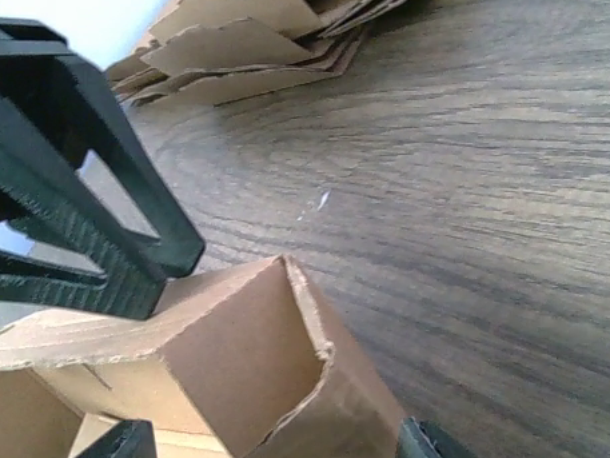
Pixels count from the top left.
Find out if the point at (351, 108) is farther than 19 cm from the camera

Yes.

Kindly provide the distance between the point at (473, 54) and the point at (351, 108). I need it in cm.

7.9 cm.

How far is the point at (442, 234) from me, looking through this camera? I need it in cm.

22.9 cm.

between the point at (454, 31) and the point at (330, 343) which is further from camera

The point at (454, 31).

